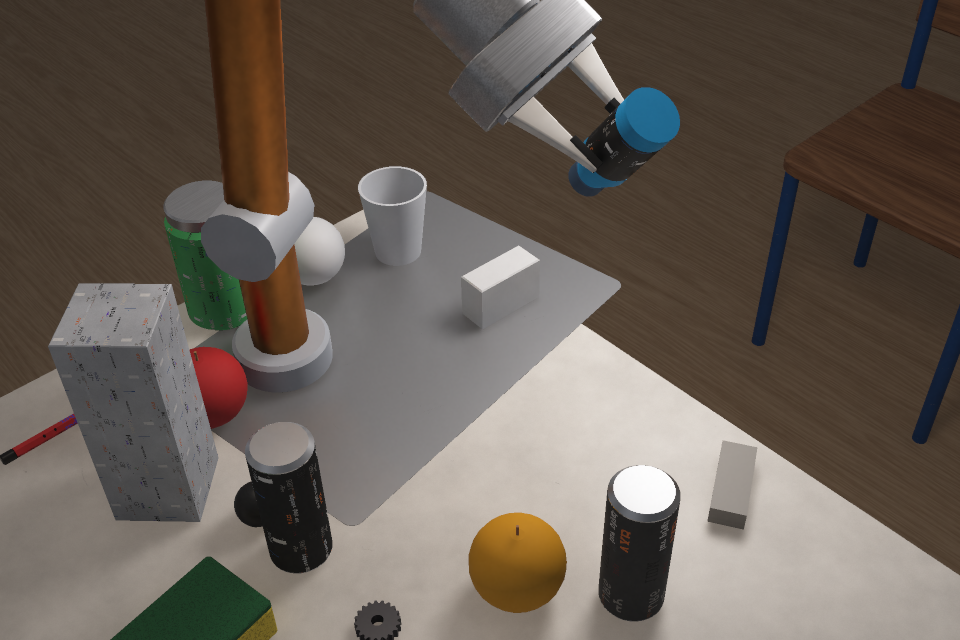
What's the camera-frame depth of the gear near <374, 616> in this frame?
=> 86.1 centimeters
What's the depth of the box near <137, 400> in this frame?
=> 84.4 centimeters
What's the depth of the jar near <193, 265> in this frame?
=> 106.5 centimeters
